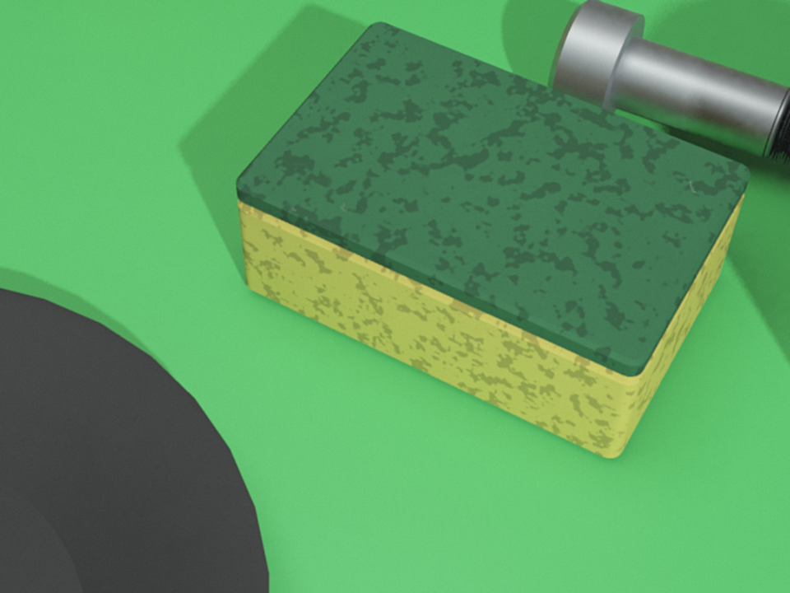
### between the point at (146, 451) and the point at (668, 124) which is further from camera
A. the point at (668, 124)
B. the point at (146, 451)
A

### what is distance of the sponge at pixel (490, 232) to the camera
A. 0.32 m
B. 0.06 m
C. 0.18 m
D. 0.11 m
A

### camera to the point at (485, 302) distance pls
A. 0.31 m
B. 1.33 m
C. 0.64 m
A

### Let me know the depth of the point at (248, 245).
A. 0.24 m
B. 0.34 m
B

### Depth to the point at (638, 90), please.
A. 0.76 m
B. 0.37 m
B

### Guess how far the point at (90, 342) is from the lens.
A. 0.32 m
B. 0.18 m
A

